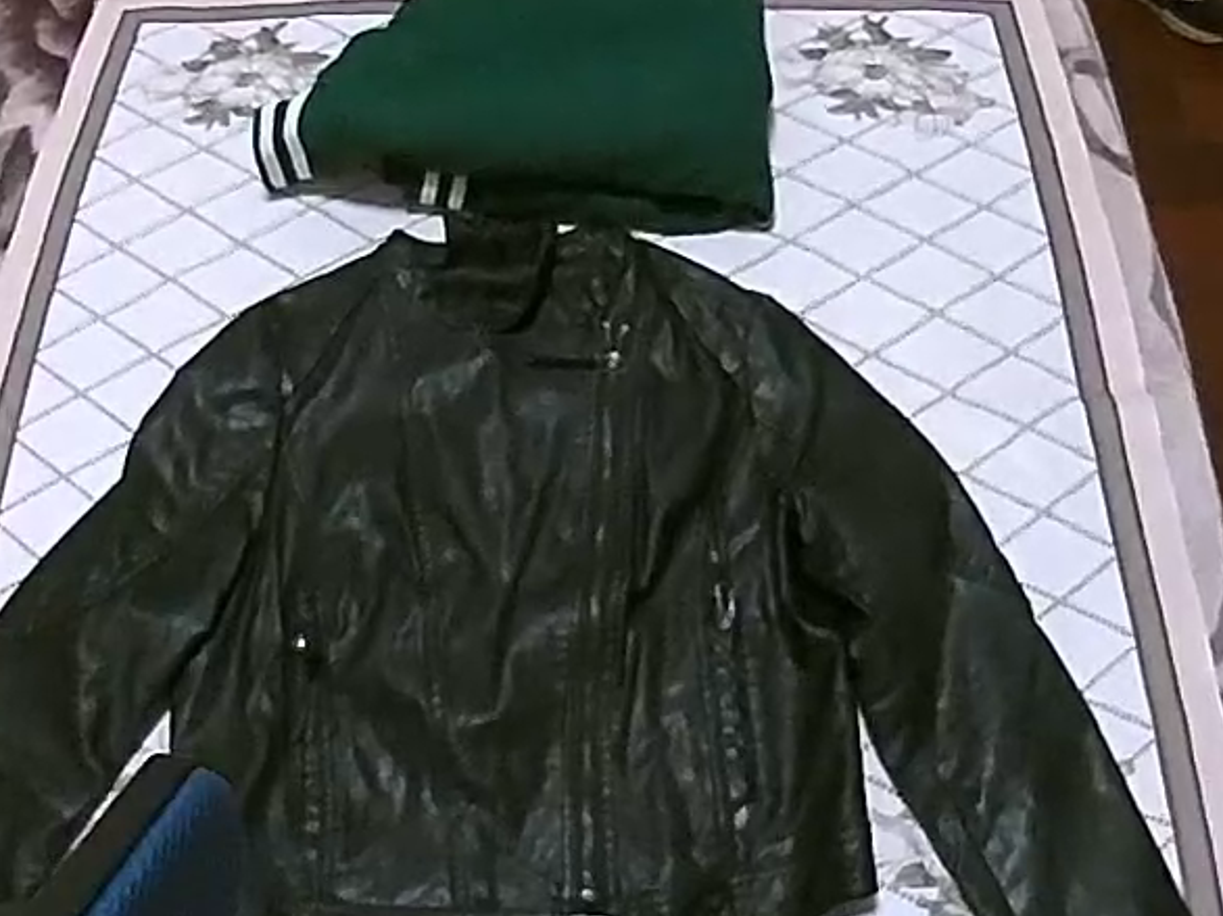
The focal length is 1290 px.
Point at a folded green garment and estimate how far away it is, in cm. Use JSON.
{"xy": [566, 107], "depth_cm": 96.0}
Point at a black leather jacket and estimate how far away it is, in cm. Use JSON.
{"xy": [543, 627], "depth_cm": 80.5}
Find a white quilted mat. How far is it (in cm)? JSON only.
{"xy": [103, 276], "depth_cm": 89.7}
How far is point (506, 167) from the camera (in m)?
0.944
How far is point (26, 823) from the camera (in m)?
0.688
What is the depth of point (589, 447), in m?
0.876
